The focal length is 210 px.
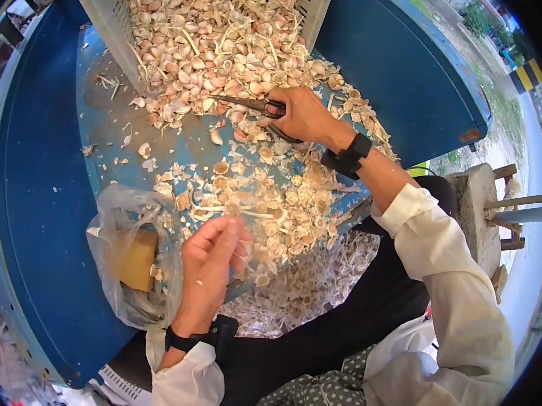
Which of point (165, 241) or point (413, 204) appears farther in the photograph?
point (165, 241)

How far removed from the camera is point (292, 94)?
0.267 metres

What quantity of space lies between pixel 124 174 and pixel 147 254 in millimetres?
162

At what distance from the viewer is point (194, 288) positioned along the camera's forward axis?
0.667ft

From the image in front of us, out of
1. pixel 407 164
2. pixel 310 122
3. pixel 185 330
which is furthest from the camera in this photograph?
pixel 407 164

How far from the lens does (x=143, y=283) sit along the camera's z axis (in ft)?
0.876

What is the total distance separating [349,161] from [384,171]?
0.170 feet

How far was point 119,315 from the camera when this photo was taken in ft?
0.645

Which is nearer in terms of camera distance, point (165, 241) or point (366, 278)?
point (165, 241)

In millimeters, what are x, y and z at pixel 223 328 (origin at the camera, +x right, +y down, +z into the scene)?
(-62, 173, 243)

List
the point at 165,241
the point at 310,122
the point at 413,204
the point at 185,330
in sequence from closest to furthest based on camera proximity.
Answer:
the point at 185,330, the point at 413,204, the point at 310,122, the point at 165,241

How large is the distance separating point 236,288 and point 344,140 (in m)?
0.280

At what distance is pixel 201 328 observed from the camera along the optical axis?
0.208m

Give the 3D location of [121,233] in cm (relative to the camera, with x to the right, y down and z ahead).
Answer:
(-21.8, 4.5, 24.8)

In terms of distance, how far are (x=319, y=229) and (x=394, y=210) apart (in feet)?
0.453

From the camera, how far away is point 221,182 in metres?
0.337

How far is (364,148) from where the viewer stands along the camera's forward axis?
0.248 meters

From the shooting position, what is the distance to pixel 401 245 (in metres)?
0.247

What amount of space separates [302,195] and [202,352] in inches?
11.08

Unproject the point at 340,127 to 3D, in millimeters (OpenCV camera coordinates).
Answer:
(97, -102, 260)

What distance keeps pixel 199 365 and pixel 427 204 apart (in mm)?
357

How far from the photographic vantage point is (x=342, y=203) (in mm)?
364

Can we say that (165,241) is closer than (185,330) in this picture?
No
